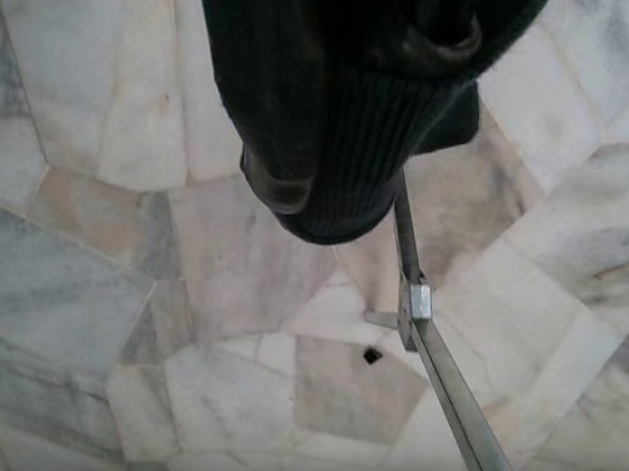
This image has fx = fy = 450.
> Who's closer to the camera, the point at (34, 319) or the point at (296, 448)?
the point at (34, 319)
> What distance is there between the point at (34, 319) and the point at (266, 374)?
45.3 centimetres
> Give the depth of the point at (106, 445) relative to the camera.
94.5 centimetres
> What is the direct line distance between the point at (1, 408) and the point at (56, 465)?
18.2 centimetres
